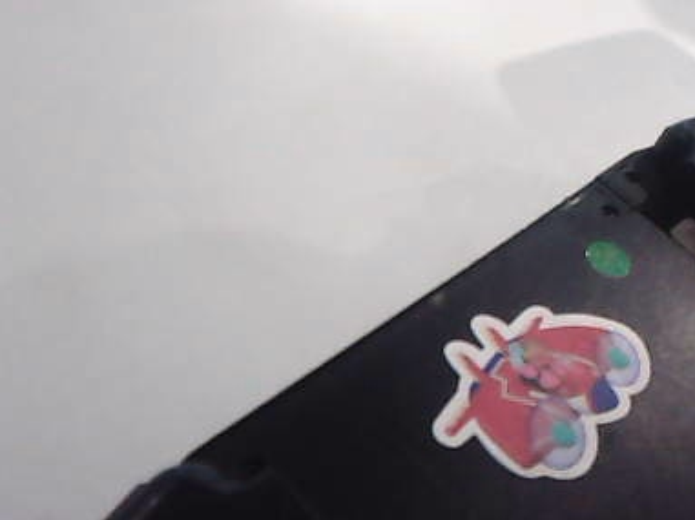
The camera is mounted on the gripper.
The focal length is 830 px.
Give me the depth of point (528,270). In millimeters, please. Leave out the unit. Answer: 172
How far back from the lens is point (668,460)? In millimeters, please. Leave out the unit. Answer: 151
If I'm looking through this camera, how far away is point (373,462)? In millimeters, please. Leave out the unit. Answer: 136
